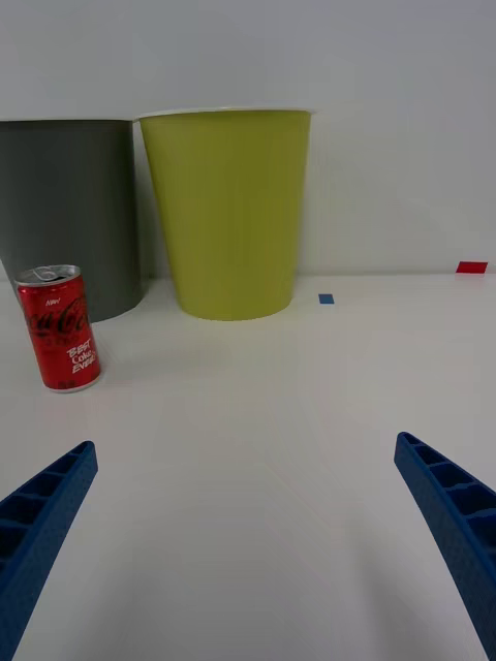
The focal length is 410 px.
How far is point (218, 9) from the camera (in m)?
0.498
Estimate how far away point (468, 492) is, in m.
0.115
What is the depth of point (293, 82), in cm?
53.2
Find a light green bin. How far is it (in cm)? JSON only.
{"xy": [229, 205], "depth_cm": 43.0}
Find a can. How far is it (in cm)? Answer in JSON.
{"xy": [56, 311], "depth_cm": 32.9}
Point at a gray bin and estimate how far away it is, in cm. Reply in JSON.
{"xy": [54, 191], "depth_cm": 42.0}
